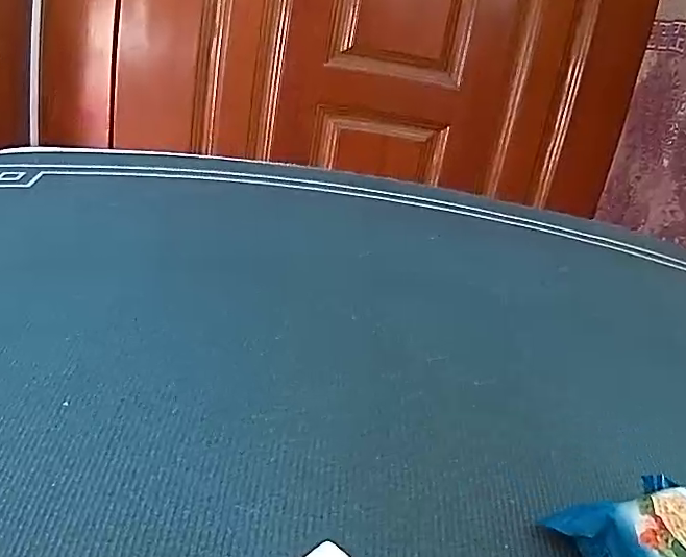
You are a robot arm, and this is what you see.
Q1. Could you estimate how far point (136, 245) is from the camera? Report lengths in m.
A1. 0.306 m

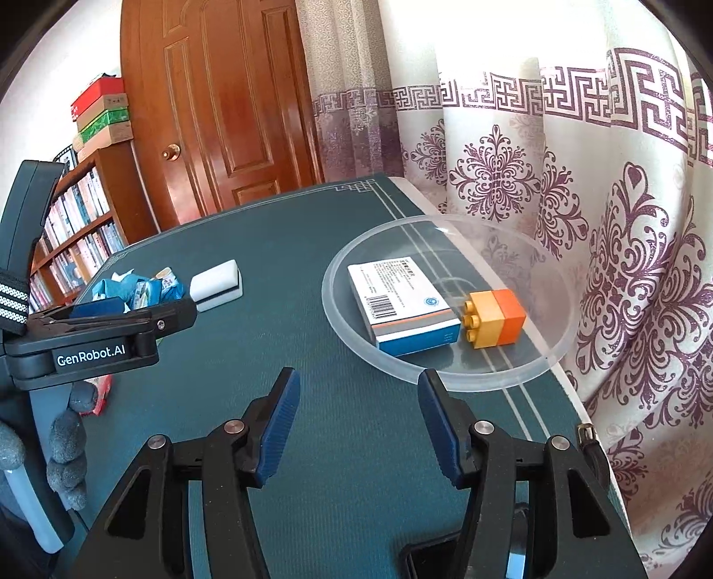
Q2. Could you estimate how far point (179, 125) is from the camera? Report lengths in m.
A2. 0.738 m

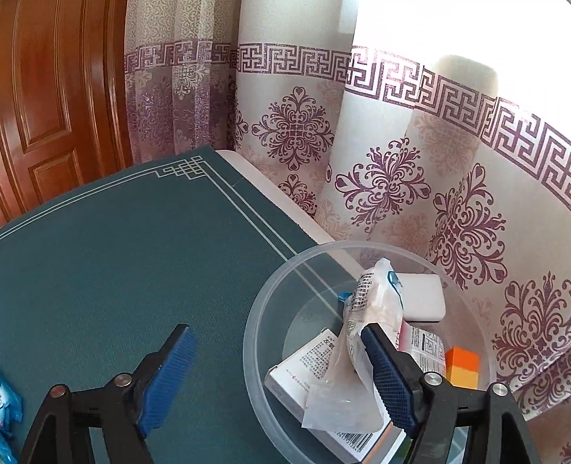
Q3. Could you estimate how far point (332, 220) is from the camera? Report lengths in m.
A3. 0.297 m

